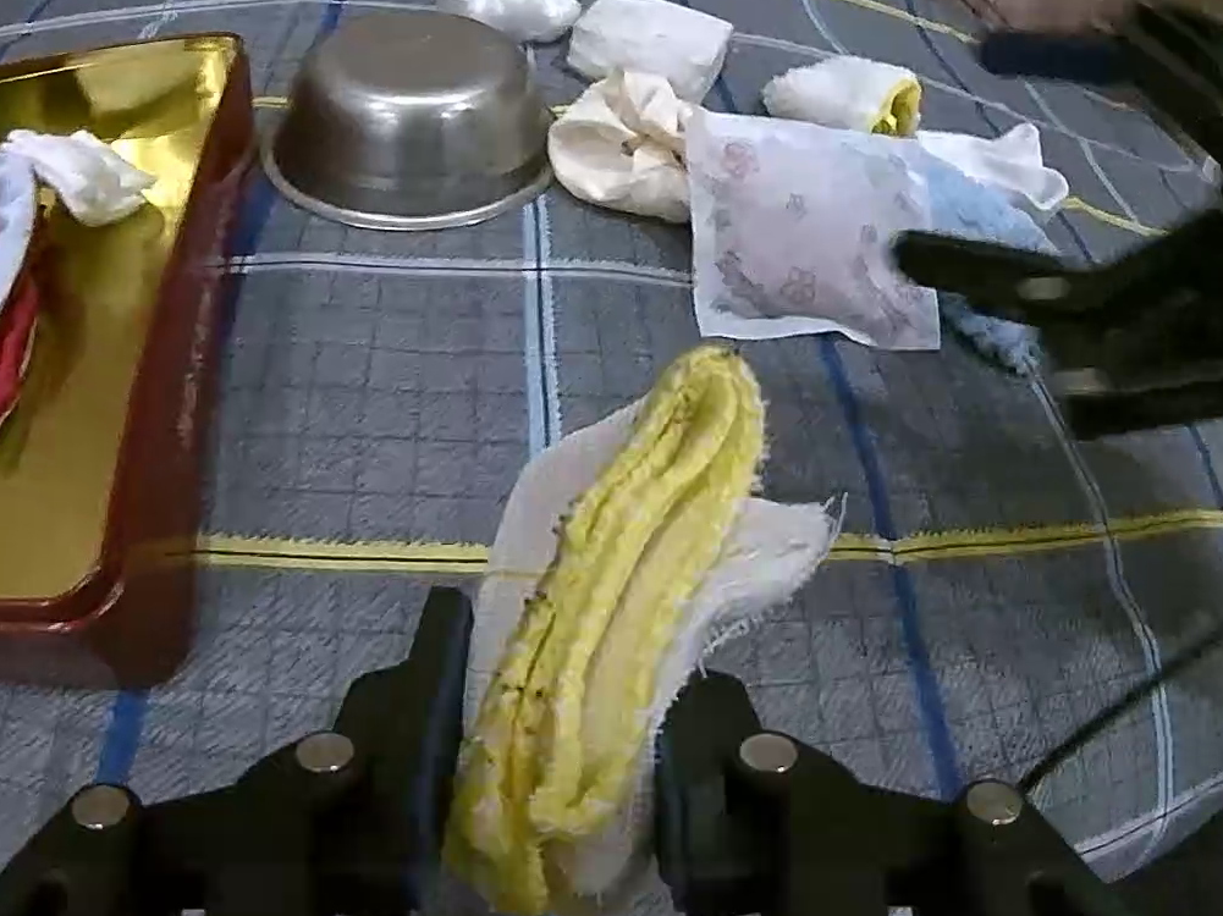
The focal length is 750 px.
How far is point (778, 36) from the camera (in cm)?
41.2
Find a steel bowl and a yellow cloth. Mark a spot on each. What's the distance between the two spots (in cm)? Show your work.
Steel bowl: at (417, 123), depth ~ 25.1 cm
Yellow cloth: at (552, 751), depth ~ 8.1 cm
Gap across the image ~ 14.8 cm
Depth gap = 25.1 - 8.1 = 17.0 cm
Distance = sqrt(gap across the image**2 + depth gap**2) = sqrt(14.8**2 + 17.0**2) = 22.5 cm
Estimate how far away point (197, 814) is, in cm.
6.6
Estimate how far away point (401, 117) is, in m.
0.250
